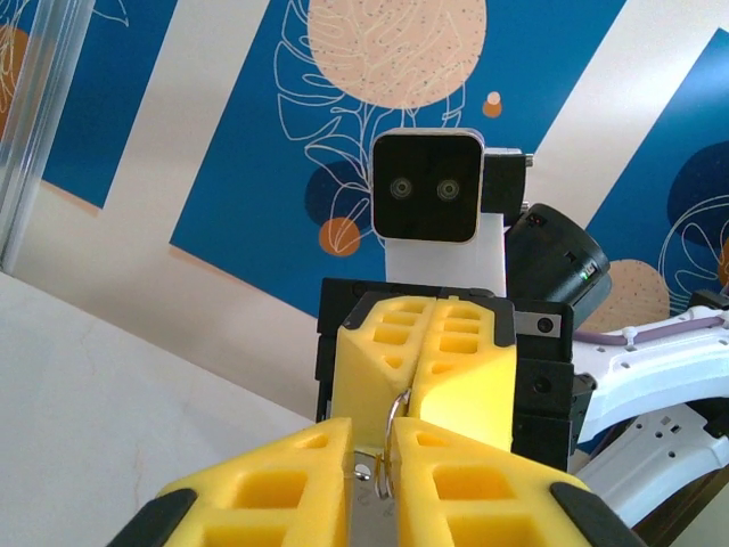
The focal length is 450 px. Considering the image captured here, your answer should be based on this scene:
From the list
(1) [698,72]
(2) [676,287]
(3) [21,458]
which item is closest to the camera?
(3) [21,458]

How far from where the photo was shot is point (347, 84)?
2.020 feet

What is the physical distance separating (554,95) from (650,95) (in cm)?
13.1

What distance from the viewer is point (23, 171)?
64.6 cm

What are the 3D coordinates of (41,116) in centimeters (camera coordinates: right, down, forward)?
(-45.7, -22.0, 62.6)

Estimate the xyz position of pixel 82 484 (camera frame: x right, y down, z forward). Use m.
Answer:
(-0.268, 0.201, 0.420)

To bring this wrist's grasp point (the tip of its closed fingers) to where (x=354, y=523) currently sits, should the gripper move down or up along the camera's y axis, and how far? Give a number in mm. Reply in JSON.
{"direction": "down", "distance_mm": 17}

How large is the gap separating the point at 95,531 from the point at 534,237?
43.6 centimetres

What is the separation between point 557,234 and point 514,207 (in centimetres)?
8.1

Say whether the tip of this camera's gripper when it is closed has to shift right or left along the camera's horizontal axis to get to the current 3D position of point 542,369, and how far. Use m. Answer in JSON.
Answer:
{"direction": "right", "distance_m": 0.066}

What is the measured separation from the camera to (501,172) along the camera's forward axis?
17.1cm

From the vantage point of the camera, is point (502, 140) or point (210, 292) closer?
point (502, 140)

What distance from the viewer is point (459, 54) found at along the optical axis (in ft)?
1.970

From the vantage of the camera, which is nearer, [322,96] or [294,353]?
[322,96]

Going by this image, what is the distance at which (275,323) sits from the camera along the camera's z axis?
0.710 meters

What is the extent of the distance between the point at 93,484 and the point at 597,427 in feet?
1.465

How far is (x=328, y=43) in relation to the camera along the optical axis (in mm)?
603

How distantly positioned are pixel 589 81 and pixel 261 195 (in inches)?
19.02

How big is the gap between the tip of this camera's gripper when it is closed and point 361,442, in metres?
0.018

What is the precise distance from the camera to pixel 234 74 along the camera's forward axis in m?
0.617

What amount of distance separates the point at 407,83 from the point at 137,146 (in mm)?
398

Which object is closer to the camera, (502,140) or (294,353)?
(502,140)

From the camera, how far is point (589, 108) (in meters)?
0.611

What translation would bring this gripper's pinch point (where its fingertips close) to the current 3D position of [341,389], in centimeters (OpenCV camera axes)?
(-0.8, -0.3, 2.9)

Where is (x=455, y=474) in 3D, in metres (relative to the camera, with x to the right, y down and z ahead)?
(0.014, 0.032, 0.071)

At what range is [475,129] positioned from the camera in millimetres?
624

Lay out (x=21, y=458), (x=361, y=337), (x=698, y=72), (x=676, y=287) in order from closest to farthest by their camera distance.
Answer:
(x=361, y=337)
(x=21, y=458)
(x=698, y=72)
(x=676, y=287)
